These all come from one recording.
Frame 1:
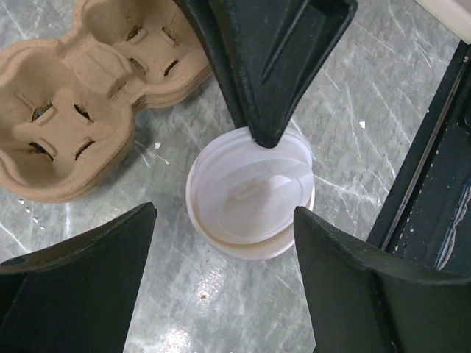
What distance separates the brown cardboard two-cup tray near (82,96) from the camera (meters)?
0.228 m.
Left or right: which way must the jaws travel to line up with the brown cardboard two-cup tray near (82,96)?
Left.
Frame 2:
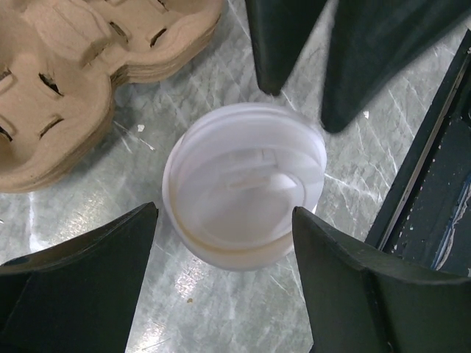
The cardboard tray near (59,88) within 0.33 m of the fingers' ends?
Yes.
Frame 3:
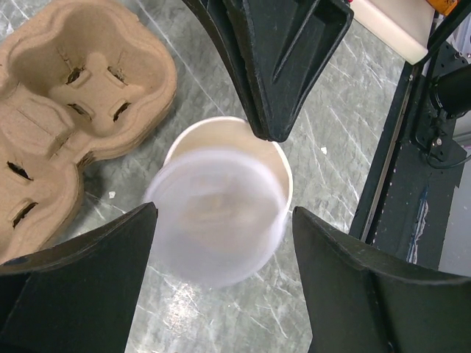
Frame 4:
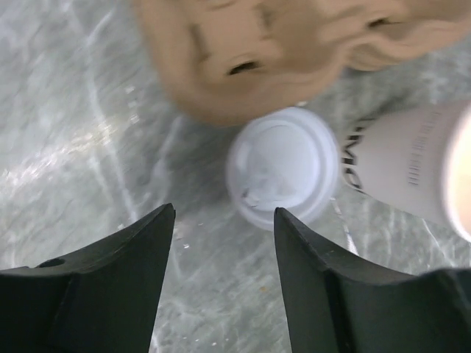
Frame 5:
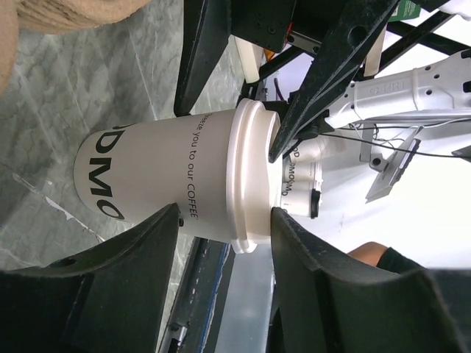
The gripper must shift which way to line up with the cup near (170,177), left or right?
Left.
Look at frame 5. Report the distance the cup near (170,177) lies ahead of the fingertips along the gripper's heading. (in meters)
0.013 m.
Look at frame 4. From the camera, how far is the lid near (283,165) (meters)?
0.233 m.
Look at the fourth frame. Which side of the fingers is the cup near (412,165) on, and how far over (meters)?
Right by 0.107 m.
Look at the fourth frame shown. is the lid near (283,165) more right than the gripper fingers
Yes.
